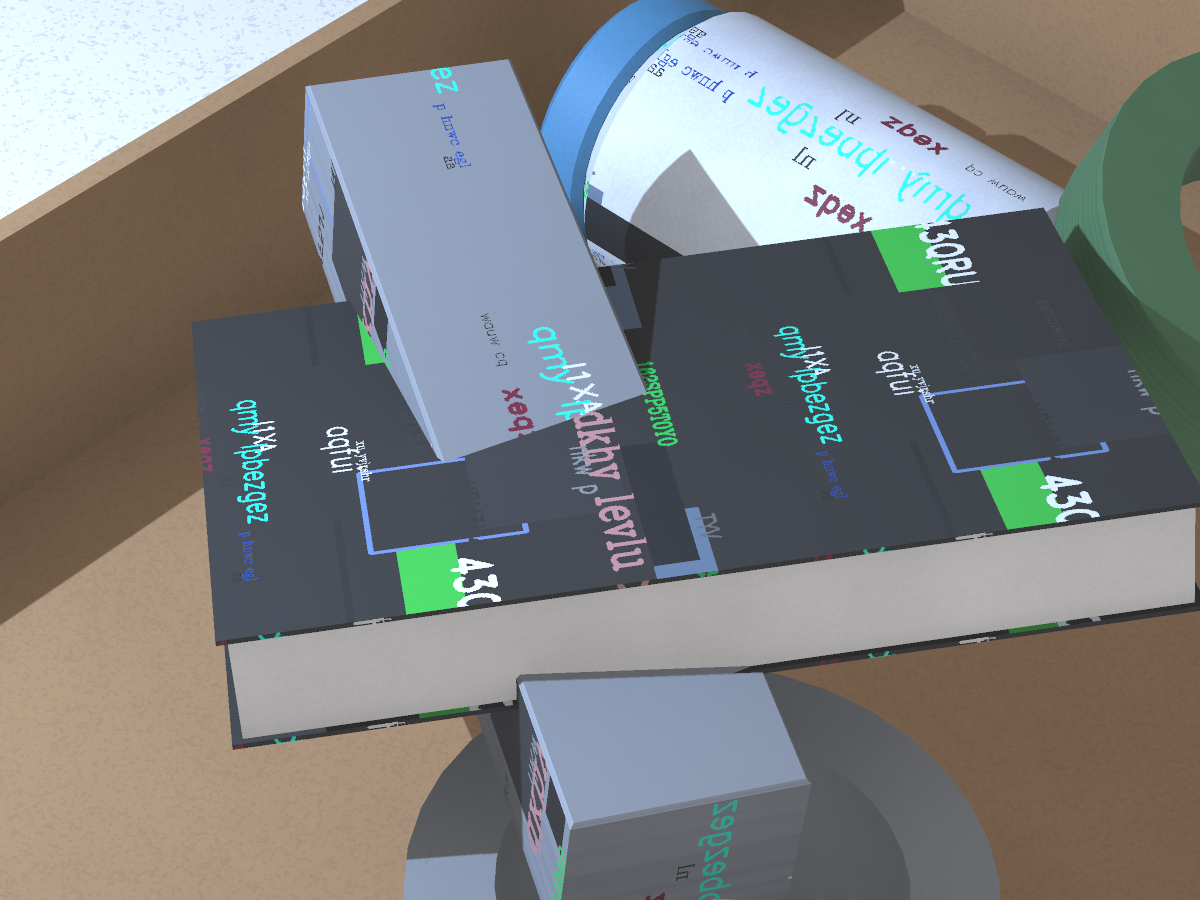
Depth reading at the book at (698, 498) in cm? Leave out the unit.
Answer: 64.0
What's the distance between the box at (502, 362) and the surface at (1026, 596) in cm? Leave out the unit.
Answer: 11.4
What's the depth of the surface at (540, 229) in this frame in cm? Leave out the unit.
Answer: 70.4
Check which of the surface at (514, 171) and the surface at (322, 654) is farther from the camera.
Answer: surface at (514, 171)
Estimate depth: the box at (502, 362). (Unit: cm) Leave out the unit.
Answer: 67.8
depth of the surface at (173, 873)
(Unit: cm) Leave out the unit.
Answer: 69.8
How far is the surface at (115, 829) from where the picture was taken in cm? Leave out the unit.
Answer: 70.5
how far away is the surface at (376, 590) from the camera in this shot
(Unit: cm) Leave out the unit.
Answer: 62.2
